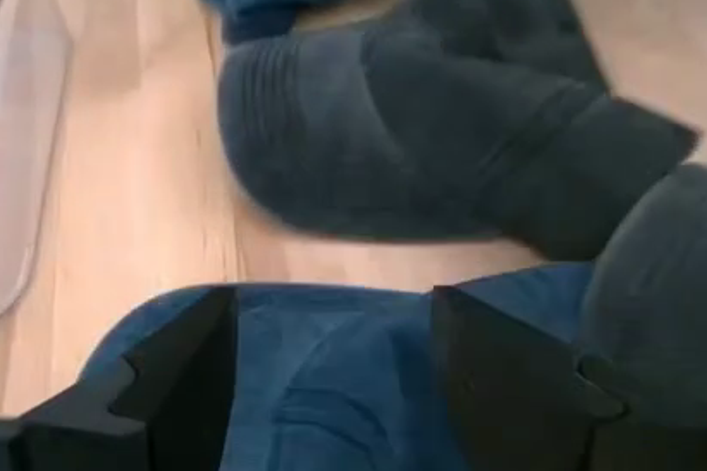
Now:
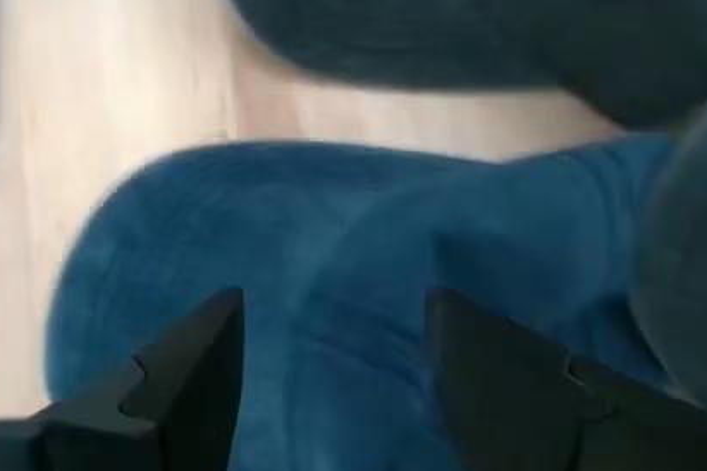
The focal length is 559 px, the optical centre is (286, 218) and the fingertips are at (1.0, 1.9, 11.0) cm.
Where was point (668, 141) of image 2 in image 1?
[587, 272]
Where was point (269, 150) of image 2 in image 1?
[261, 285]
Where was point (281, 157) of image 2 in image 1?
[271, 290]
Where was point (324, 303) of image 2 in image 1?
[302, 392]
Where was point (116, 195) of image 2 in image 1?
[128, 317]
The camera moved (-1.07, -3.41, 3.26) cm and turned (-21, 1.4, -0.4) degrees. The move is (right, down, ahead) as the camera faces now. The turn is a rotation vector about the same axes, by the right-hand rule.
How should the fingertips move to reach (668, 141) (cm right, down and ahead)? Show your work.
Match in image 1: (587, 272)
Lens distortion: small
Corrected for the turn = (587, 272) rotated by (21, -1.4, 0.4) degrees = (579, 66)
Parallax in x = 579 − 668 = -89 px
Pixels from centre = 579 − 286 = 293 px
Depth = (focal length × move right − pixels from centre × move ahead) ÷ parallax = (559 × (-1.07) − 293 × 3.26) ÷ (-89) = (-598.13 − 955.18) ÷ (-89) = -1553.31 ÷ (-89) = 17.5 cm
Right of the camera = (x − centre x) × depth ÷ focal length = (668 − 286) × 17.5 ÷ 559 = 12.0 cm
Down from the camera = (y − centre y) × depth ÷ focal length = (141 − 218) × 17.5 ÷ 559 = -2.4 cm
Offset = (right, down, depth) − fingertips = (12.0, -2.4, 17.5) − (1.0, 1.9, 11.0) = (11.0, -4.3, 6.5) cm
Between the fingers? no
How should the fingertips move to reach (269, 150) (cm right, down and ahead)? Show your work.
Match in image 1: (261, 285)
Lens distortion: small
Corrected for the turn = (261, 285) rotated by (21, -1.4, 0.4) degrees = (247, 77)
Parallax in y = 77 − 150 = -73 px
Pixels from centre = 77 − 218 = -141 px
Depth = (focal length × move down − pixels from centre × move ahead) ÷ parallax = (559 × (-3.41) − (-141) × 3.26) ÷ (-73) = (-1906.19 − (-459.66)) ÷ (-73) = -1446.53 ÷ (-73) = 19.8 cm
Right of the camera = (x − centre x) × depth ÷ focal length = (269 − 286) × 19.8 ÷ 559 = -0.6 cm
Down from the camera = (y − centre y) × depth ÷ focal length = (150 − 218) × 19.8 ÷ 559 = -2.4 cm
Offset = (right, down, depth) − fingertips = (-0.6, -2.4, 19.8) − (1.0, 1.9, 11.0) = (-1.6, -4.3, 8.8) cm
Between the fingers? no
